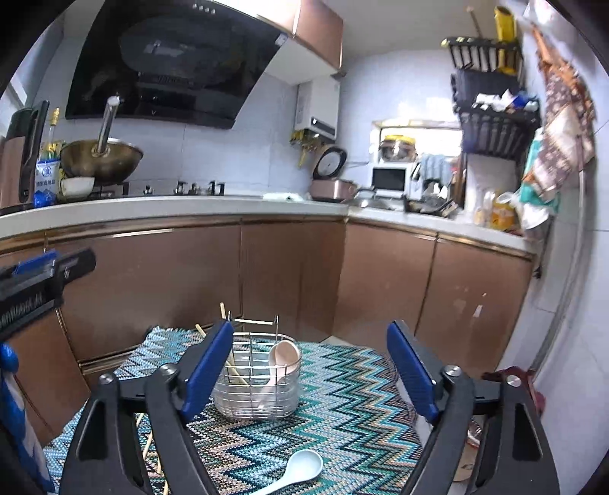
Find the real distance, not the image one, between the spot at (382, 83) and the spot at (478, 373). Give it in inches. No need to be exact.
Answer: 78
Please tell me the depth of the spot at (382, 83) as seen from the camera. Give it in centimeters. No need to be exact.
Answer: 138
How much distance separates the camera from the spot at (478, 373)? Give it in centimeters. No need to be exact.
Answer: 77
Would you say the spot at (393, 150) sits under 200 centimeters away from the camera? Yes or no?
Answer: yes
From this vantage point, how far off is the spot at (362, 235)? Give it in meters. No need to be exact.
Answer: 1.09
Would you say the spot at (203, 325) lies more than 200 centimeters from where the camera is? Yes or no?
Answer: no
